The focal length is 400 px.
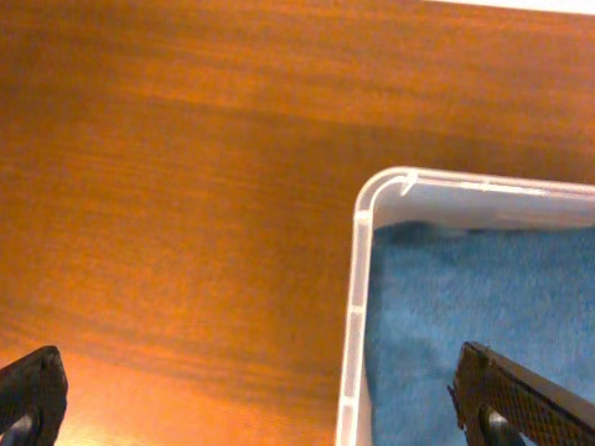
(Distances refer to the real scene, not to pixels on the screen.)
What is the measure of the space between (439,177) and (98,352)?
1.087ft

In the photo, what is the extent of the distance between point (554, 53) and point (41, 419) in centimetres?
50.8

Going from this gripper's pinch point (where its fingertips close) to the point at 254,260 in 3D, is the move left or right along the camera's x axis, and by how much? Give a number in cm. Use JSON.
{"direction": "left", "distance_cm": 3.2}

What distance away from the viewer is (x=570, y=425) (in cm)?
6.5

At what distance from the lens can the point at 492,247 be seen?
9.99 inches

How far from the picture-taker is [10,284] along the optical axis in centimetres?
37.8

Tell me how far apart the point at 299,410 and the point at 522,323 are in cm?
19.8

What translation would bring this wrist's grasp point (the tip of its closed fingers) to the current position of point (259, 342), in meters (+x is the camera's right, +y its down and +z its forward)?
(-0.026, 0.075, 0.270)

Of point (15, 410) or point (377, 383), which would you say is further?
point (377, 383)

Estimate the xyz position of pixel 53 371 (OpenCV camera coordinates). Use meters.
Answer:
(-0.055, 0.034, 0.086)

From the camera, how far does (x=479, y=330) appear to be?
0.820ft

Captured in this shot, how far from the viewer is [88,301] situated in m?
0.37

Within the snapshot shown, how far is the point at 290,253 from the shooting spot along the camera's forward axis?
382 millimetres

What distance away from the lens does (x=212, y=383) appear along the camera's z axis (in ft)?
1.17

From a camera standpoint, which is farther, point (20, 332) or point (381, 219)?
point (20, 332)

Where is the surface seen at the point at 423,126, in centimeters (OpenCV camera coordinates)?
(12.3, -9.5, 40.8)

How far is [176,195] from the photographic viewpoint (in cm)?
39.6

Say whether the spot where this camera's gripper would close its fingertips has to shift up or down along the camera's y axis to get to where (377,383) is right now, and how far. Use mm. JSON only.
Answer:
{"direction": "down", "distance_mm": 63}

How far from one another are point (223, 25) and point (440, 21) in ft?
0.76

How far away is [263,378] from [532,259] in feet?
0.77

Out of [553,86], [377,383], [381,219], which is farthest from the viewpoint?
[553,86]

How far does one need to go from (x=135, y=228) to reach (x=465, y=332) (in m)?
0.30

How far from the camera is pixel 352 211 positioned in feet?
1.28

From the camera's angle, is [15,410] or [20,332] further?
[20,332]

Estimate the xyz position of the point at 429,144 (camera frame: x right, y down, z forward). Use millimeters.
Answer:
(128, -77, 404)

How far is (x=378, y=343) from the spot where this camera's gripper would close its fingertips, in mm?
171

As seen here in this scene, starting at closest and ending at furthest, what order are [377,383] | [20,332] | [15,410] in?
[15,410], [377,383], [20,332]
